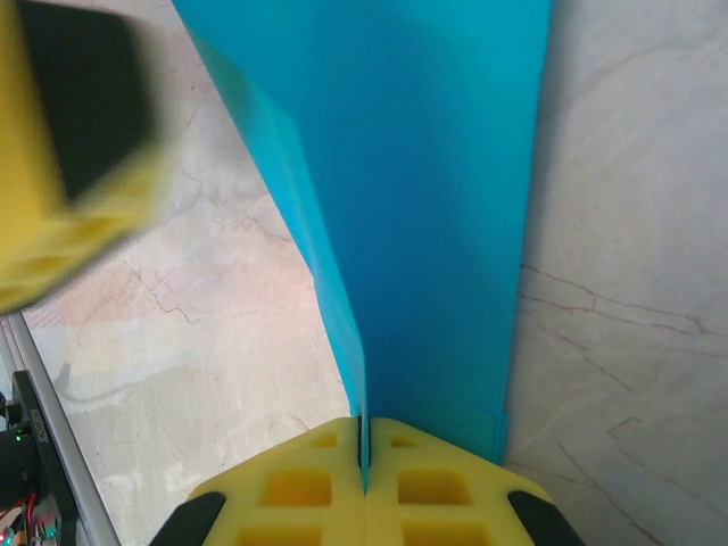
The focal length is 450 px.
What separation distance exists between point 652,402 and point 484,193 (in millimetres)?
38

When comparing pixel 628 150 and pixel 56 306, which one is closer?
pixel 628 150

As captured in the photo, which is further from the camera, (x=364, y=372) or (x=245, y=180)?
(x=245, y=180)

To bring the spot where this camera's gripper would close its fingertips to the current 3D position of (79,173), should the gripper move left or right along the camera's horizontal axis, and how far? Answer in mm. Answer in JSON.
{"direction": "left", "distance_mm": 39}

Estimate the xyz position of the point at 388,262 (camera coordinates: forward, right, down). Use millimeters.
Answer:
(84, 6, -2)

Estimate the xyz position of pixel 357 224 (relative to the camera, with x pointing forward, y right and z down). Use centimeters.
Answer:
(8.7, 0.0, -1.0)

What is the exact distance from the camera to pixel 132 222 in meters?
0.08

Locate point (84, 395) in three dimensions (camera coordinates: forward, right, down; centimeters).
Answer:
(27.7, -17.1, 7.5)

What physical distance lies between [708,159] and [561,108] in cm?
2.1

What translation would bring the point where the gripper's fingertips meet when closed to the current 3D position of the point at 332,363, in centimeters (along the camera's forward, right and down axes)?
(1.5, -0.8, -1.4)

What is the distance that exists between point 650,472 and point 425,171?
0.06m

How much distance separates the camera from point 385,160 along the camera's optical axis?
3.26 inches

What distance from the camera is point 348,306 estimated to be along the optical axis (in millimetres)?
91

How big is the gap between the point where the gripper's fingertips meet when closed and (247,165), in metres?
0.08

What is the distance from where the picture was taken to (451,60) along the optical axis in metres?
0.07

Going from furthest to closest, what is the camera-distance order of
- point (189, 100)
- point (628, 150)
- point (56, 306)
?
point (56, 306) > point (189, 100) > point (628, 150)

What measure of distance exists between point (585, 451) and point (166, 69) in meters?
0.18

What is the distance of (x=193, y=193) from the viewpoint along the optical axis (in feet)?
0.51

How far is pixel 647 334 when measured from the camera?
0.199 feet

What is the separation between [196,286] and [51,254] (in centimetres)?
8.6

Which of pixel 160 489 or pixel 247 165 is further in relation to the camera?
pixel 160 489

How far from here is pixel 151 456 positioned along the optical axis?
199mm

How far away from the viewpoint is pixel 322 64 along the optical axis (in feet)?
0.30

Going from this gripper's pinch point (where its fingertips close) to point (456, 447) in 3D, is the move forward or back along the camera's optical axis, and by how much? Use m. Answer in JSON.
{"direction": "back", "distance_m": 0.017}

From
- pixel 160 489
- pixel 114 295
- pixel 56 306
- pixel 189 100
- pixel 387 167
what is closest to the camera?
pixel 387 167

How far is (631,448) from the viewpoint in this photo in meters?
0.06

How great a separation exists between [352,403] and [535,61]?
76mm
